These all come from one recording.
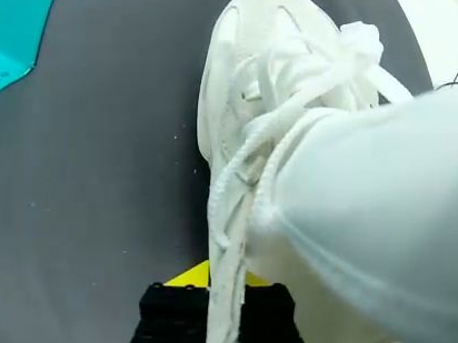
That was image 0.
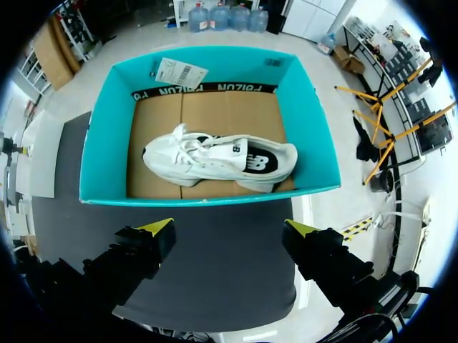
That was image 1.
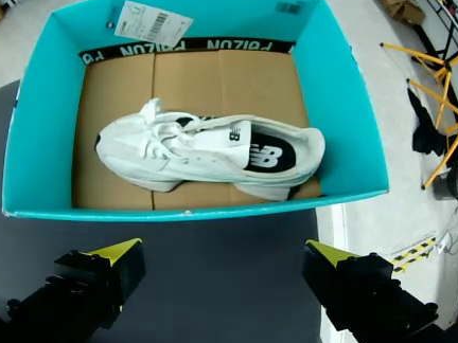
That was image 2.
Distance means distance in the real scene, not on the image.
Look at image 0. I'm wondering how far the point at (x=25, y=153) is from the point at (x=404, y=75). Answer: 36.7 cm
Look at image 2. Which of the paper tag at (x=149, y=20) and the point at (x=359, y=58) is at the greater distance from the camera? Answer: the point at (x=359, y=58)
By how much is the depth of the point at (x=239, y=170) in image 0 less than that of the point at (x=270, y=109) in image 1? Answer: 25.9 cm
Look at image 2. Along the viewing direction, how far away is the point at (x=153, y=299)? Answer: 28.5 cm
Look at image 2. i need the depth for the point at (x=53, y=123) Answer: 24.4 cm
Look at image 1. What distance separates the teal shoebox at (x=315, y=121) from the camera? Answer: 23.2 cm
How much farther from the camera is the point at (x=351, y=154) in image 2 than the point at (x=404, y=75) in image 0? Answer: 8.5 cm
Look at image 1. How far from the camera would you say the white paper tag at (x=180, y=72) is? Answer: 27.5 cm
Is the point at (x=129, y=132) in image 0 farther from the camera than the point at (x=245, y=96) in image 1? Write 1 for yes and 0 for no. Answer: 0
